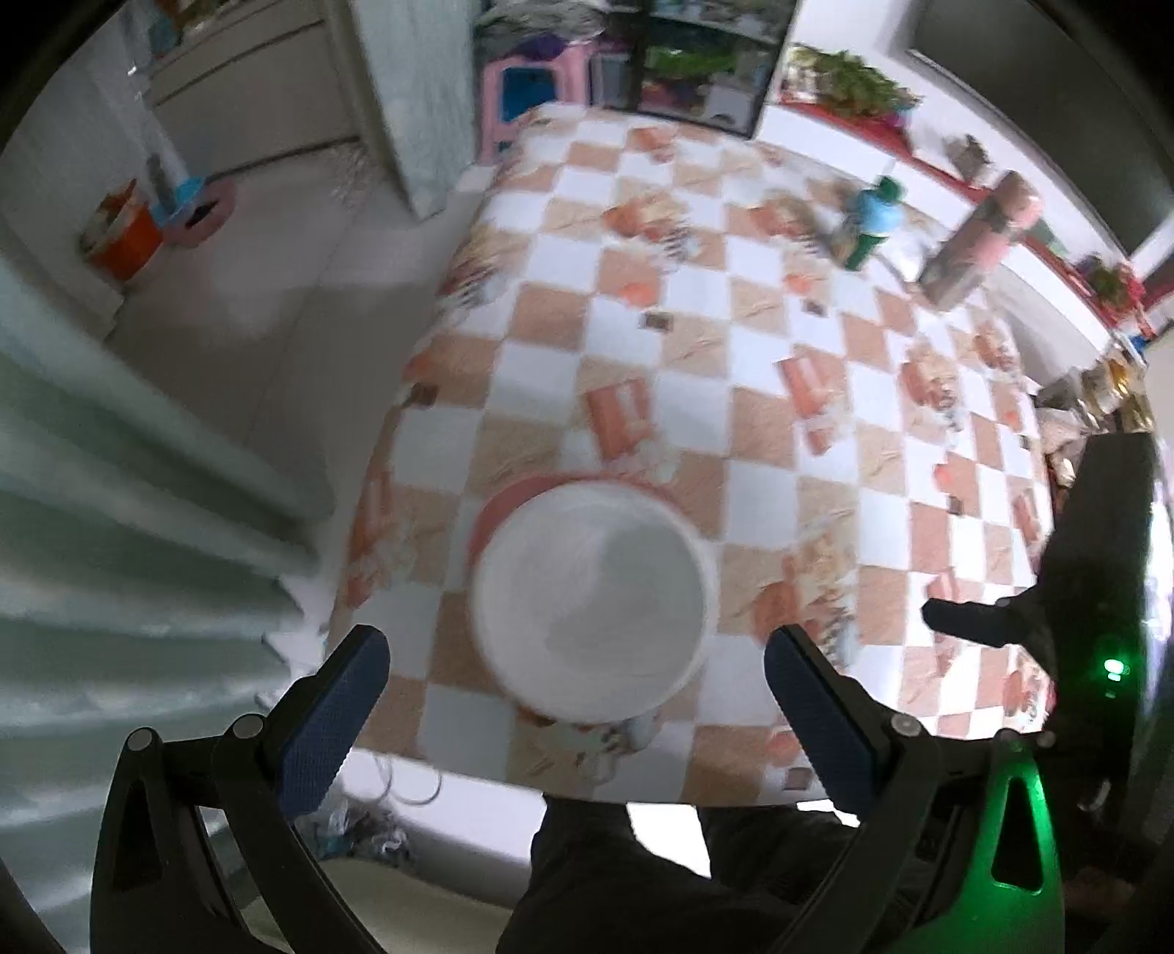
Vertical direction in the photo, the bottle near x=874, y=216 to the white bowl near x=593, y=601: down.
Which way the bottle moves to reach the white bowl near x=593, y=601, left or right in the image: left.
